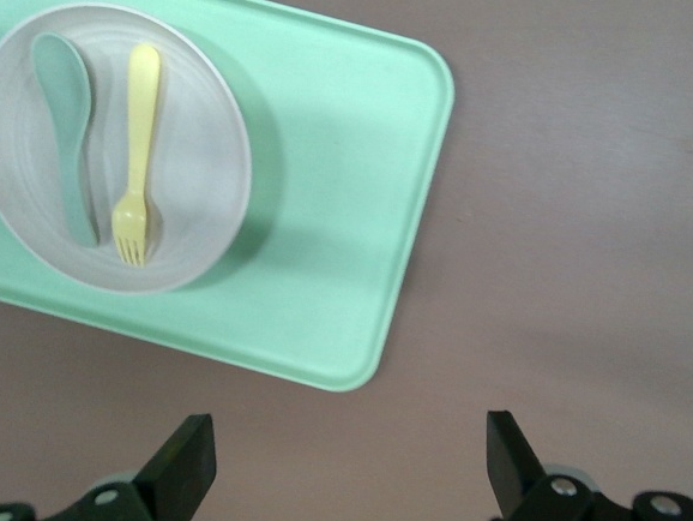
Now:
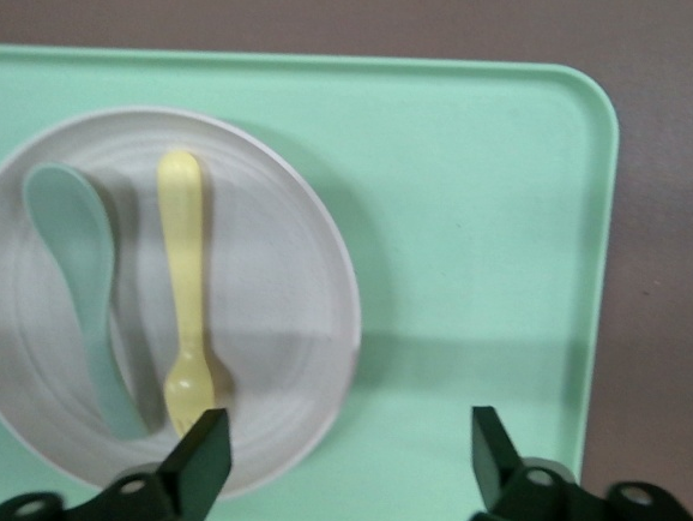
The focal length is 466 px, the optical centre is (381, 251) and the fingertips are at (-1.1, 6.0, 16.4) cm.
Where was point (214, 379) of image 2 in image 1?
[149, 216]
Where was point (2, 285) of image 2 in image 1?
[8, 114]
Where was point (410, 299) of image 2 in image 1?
[294, 188]
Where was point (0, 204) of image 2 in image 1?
[13, 55]
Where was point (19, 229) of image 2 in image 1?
[25, 77]
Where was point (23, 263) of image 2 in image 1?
[24, 102]
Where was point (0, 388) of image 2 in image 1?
out of view
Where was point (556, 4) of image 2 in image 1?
out of view
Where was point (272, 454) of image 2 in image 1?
[171, 277]
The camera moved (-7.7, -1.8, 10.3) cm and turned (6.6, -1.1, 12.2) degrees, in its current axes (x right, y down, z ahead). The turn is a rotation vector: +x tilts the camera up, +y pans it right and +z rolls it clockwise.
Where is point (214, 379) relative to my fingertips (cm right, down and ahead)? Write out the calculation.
Same point in image 1: (149, 216)
Lens distortion: small
With the camera's turn undone = (149, 216) rotated by (-6.6, 1.1, -12.2) degrees = (163, 318)
Disparity in y = 318 − 379 = -61 px
Pixels from centre = 318 − 251 = 67 px
Depth = (focal length × move down − pixels from centre × move ahead) ÷ disparity = (466 × (-1.8) − 67 × 10.3) ÷ (-61) = (-838.8 − 690.1) ÷ (-61) = -1528.9 ÷ (-61) = 25.1 cm
Right of the camera = (x − centre x) × depth ÷ focal length = (214 − 381) × 25.1 ÷ 466 = -9.0 cm
Down from the camera = (y − centre y) × depth ÷ focal length = (379 − 251) × 25.1 ÷ 466 = 6.9 cm
Offset = (right, down, depth) − fingertips = (-9.0, 6.9, 25.1) − (-1.1, 6.0, 16.4) = (-7.9, 0.9, 8.7) cm
Would the fingertips close on that exact spot? no
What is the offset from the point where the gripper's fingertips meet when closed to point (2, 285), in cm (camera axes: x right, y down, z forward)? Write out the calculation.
Same point in image 1: (8, 114)
Lens distortion: small
With the camera's turn undone = (8, 114) rotated by (-6.6, 1.1, -12.2) degrees = (14, 249)
Disparity in y = 249 − 285 = -36 px
Pixels from centre = 249 − 251 = -2 px
Depth = (focal length × move down − pixels from centre × move ahead) ÷ disparity = (466 × (-1.8) − (-2) × 10.3) ÷ (-36) = (-838.8 − (-20.6)) ÷ (-36) = -818.2 ÷ (-36) = 22.7 cm
Right of the camera ≈ -18.7 cm
Down from the camera ≈ 1.7 cm
Offset = (right, down, depth) − fingertips = (-18.7, 1.7, 22.7) − (-1.1, 6.0, 16.4) = (-17.6, -4.3, 6.3) cm
Would the fingertips close on that exact spot? no
